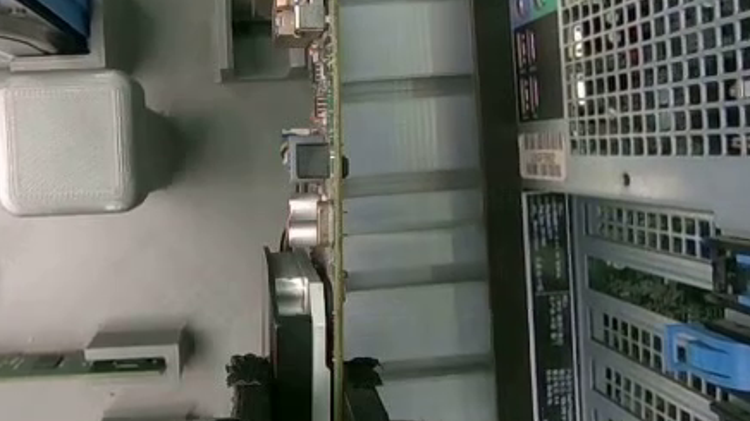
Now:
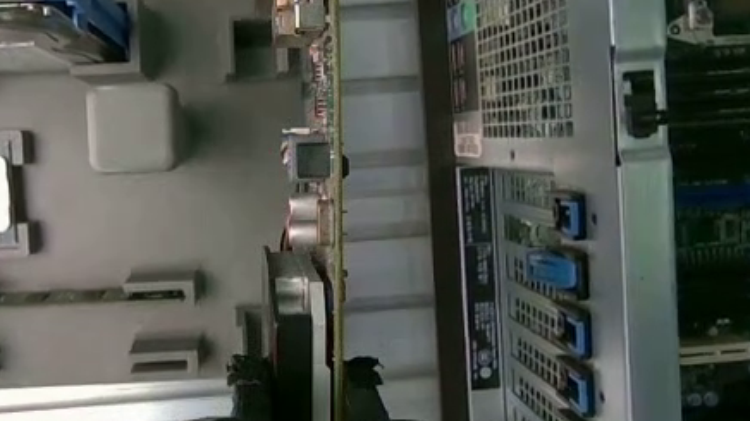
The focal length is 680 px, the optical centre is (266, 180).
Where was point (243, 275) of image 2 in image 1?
[242, 330]
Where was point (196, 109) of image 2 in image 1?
[182, 115]
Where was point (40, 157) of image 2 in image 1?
out of view
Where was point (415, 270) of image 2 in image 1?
[467, 324]
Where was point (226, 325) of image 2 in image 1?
[221, 398]
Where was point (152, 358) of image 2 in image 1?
out of view
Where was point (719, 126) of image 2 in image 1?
out of view
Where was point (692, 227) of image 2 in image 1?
out of view
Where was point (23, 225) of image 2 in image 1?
out of view
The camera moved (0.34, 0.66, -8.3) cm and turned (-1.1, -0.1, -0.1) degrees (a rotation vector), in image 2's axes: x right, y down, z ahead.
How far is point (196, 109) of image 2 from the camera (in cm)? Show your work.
Match in image 1: (182, 115)
Lens distortion: small
Without the rotation = (182, 115) rotated by (1.1, 0.1, 0.1) degrees = (183, 102)
Parallax in x = 183 - 196 = -13 px
Pixels from centre = 183 - 266 = -83 px
Depth = (focal length * move right - pixels from centre * move ahead) / parallax = (680 * 0.34 - (-83) * (-8.3)) / (-13) = (231.2 - 688.9) / (-13) = -457.7 / (-13) = 35.2 cm
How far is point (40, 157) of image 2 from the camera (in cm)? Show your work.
Match in image 1: out of view, so can't triangulate
Estimated depth: about 35.7 cm
